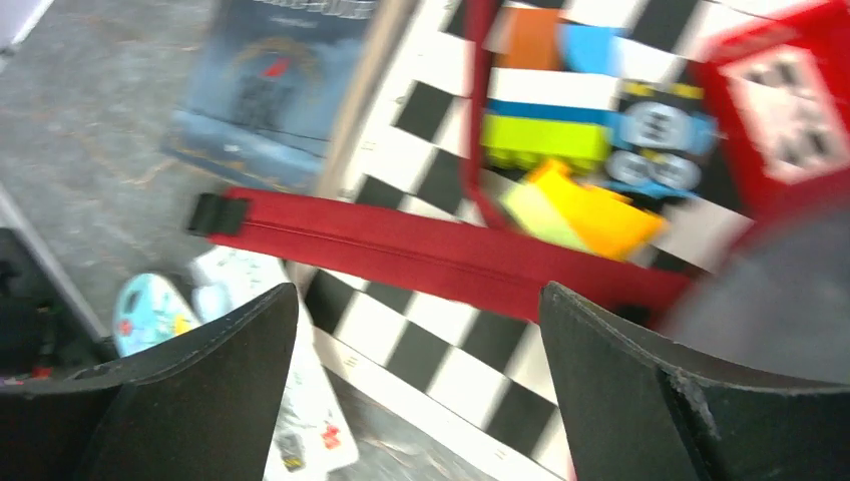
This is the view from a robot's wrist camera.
gripper left or right of the chessboard at 441,351?

left

in this photo, which way does the small red box at 783,90 have to slide to end up at the chessboard at 441,351: right or left?

left

Taking the small red box at 783,90 as the starting point, is the chessboard at 441,351 up or down in the frame?

down

